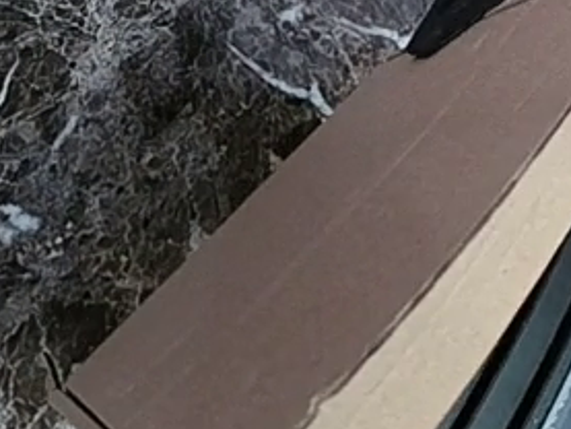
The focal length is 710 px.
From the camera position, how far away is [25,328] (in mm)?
257

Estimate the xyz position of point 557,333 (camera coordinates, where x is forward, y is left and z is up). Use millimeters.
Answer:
(353, -145, -61)

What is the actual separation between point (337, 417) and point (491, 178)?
6.0 cm

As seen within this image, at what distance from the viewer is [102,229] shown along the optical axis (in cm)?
27.8

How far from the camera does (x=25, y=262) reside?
0.26 metres

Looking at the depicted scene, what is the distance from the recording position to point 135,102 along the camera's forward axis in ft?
0.97

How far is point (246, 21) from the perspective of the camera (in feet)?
1.07

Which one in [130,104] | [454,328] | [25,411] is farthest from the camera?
[130,104]

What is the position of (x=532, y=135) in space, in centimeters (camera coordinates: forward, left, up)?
(13.7, -5.0, 1.6)

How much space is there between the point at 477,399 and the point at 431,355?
181 millimetres

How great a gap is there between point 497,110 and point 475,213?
0.04 m

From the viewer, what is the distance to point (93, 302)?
0.884ft

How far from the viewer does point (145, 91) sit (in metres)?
0.30

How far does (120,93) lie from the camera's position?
29.5 cm

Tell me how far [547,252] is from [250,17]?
0.20 m

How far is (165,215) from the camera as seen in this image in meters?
0.29

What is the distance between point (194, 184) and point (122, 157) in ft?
0.11

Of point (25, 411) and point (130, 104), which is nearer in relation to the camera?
point (25, 411)

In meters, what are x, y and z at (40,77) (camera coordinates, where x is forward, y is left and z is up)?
(0.283, 0.103, 0.059)

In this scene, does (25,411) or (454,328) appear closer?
(454,328)

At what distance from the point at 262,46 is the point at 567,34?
0.606 ft

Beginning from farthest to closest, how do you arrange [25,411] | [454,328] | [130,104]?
[130,104], [25,411], [454,328]
